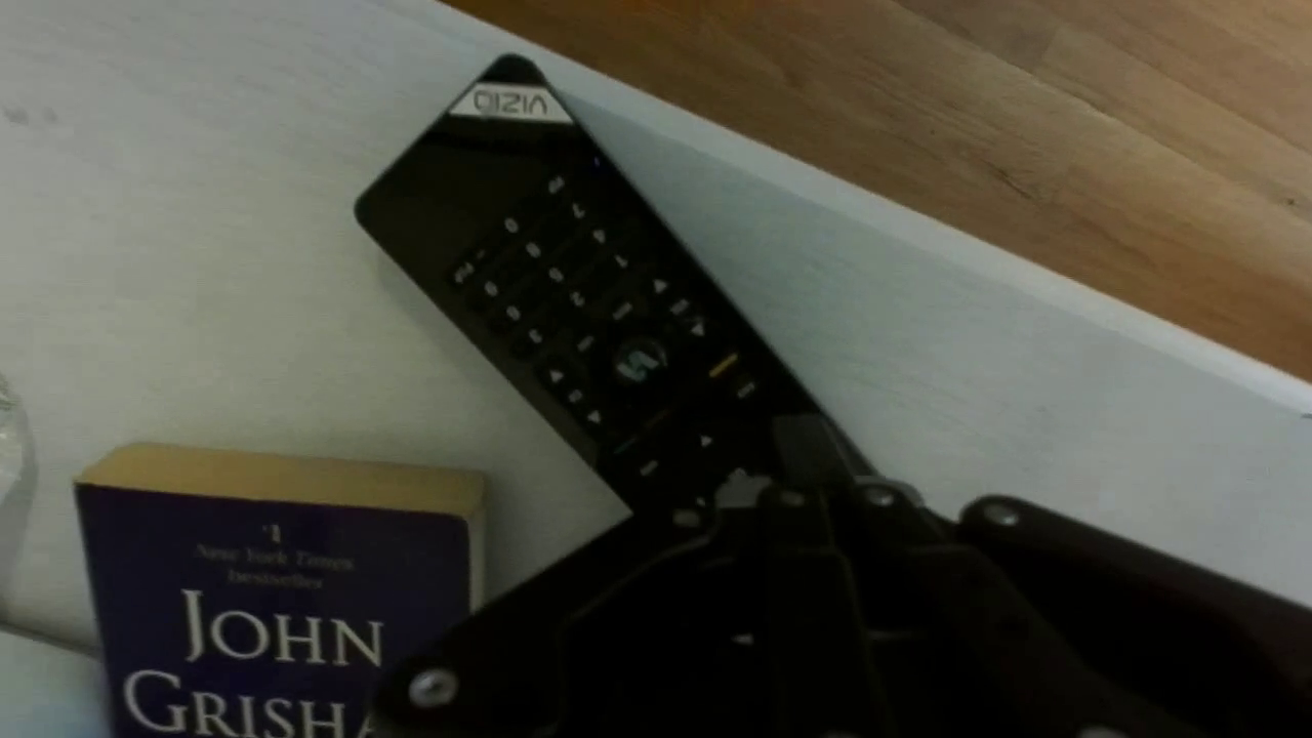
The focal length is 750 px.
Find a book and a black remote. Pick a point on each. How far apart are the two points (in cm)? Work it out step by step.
Book: at (275, 589), depth ≈ 19.9 cm
Black remote: at (585, 282), depth ≈ 17.8 cm
Difference across the image ≈ 11.6 cm
Depth difference = 19.9 − 17.8 = 2.1 cm
Distance = √(difference across the image² + depth difference²) = √(11.6² + 2.1²) = 11.8 cm
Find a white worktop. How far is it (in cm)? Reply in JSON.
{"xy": [235, 265], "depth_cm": 20.6}
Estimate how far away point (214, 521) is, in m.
0.194
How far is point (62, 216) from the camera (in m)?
0.203
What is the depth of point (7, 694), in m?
0.208
